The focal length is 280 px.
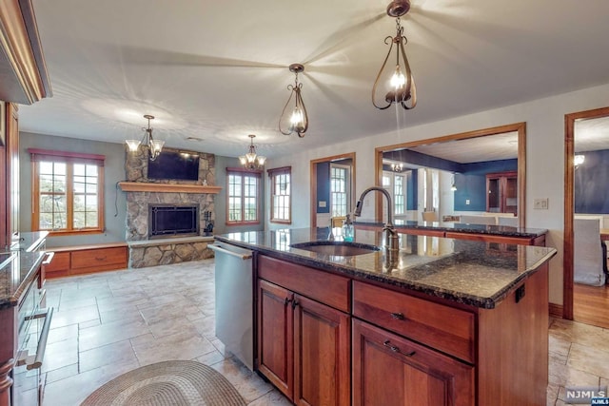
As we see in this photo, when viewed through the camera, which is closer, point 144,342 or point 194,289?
point 144,342

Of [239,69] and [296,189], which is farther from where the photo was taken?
[296,189]

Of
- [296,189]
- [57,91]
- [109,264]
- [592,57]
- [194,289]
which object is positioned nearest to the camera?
[592,57]

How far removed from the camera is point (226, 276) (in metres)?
2.09

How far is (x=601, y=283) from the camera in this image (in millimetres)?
3805

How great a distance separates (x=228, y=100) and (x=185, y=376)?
104 inches

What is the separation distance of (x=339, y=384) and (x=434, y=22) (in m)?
2.16

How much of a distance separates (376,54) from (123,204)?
5354mm

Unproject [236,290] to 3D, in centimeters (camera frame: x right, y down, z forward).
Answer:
(-49, 63, 199)

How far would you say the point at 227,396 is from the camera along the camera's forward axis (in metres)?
1.73

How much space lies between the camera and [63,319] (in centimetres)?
286

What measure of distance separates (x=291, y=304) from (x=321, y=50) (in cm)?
183

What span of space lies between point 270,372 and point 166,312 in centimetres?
187

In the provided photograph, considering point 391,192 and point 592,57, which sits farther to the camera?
point 391,192

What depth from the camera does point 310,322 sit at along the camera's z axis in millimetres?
1436

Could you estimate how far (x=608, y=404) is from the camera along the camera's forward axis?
1639 mm

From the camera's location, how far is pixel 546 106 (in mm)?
2992

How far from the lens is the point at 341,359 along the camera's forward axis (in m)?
1.27

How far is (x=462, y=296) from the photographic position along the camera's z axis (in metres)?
0.84

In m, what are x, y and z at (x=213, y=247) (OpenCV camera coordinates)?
(-0.71, 0.35, 2.17)

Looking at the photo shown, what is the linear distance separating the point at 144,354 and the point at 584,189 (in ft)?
29.0

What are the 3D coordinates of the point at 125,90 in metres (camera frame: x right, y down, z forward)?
(-1.82, -1.14, 2.81)

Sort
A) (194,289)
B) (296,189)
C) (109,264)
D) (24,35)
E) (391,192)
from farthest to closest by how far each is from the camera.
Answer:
(391,192)
(296,189)
(109,264)
(194,289)
(24,35)
